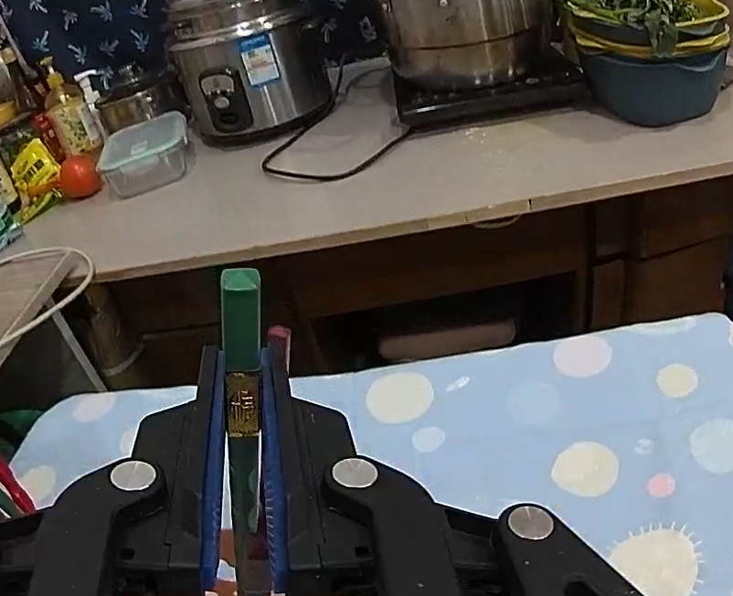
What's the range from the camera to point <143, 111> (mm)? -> 977 mm
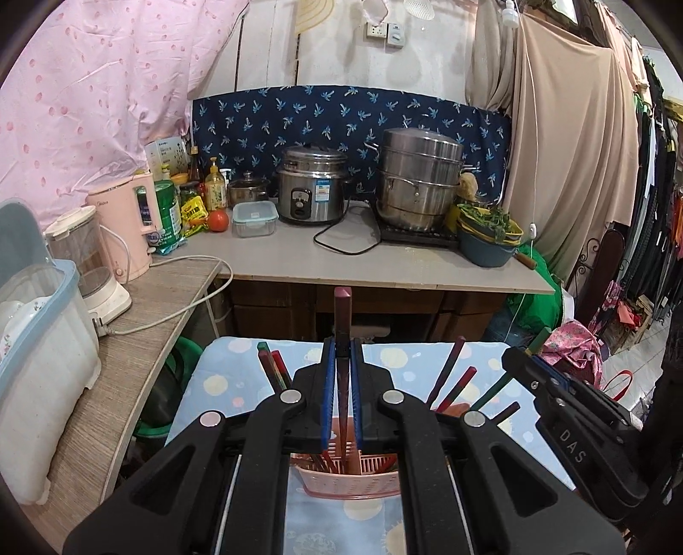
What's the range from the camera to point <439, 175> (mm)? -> 727 mm
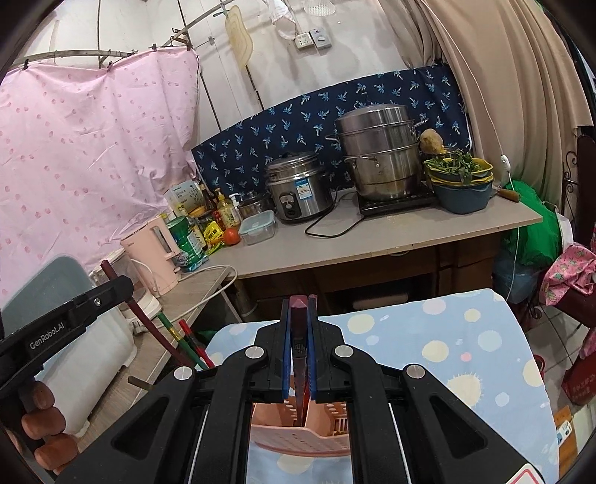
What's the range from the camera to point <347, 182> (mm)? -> 1138 mm
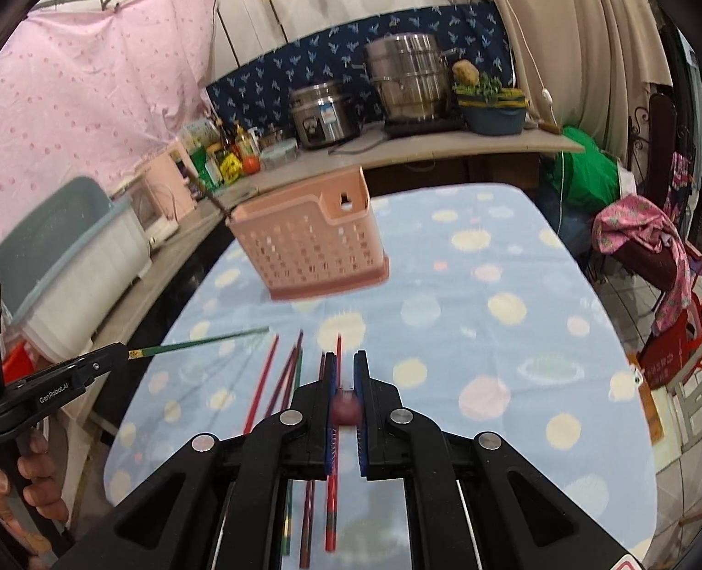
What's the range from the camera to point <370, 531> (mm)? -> 164 mm
